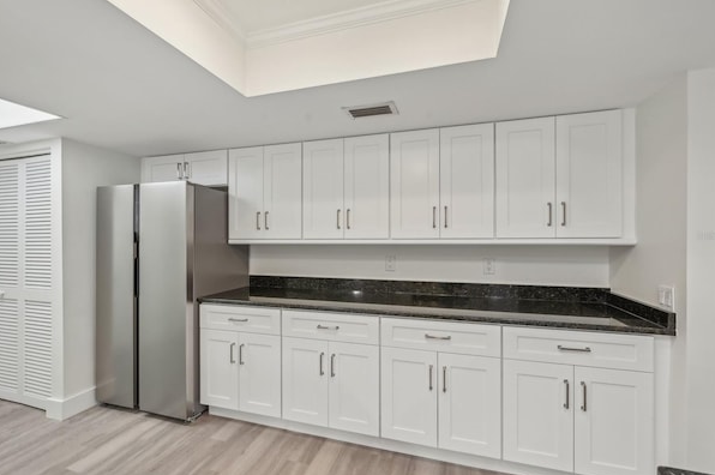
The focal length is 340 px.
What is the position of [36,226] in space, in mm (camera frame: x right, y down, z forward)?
(-2599, -94, 2763)

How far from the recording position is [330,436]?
7.78 feet

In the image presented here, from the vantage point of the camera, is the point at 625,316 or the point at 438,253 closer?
the point at 625,316

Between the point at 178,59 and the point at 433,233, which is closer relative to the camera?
the point at 178,59

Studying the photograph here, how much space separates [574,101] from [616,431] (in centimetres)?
183

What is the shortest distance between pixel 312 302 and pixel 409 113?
1.44m

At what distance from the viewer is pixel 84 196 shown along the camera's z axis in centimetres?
280

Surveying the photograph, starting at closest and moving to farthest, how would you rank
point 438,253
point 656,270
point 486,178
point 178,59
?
point 178,59 < point 656,270 < point 486,178 < point 438,253

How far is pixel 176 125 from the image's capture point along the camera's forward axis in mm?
2389

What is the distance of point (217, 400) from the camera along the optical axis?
2.61 m

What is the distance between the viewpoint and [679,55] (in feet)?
4.94

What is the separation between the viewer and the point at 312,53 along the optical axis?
5.86 feet

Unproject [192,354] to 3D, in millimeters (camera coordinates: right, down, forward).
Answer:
(-1252, 886, 2598)

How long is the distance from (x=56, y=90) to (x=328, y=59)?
1.47m

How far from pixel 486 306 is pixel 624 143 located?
1312mm

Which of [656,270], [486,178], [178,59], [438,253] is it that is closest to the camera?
[178,59]

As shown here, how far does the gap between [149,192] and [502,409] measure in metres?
2.86

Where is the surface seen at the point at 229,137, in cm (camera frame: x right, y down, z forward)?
(-100, -79, 268)

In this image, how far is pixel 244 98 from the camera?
1947 mm

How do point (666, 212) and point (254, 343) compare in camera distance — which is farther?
point (254, 343)

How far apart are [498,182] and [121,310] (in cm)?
303

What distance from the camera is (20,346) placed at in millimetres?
2835

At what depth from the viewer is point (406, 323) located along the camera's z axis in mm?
2159
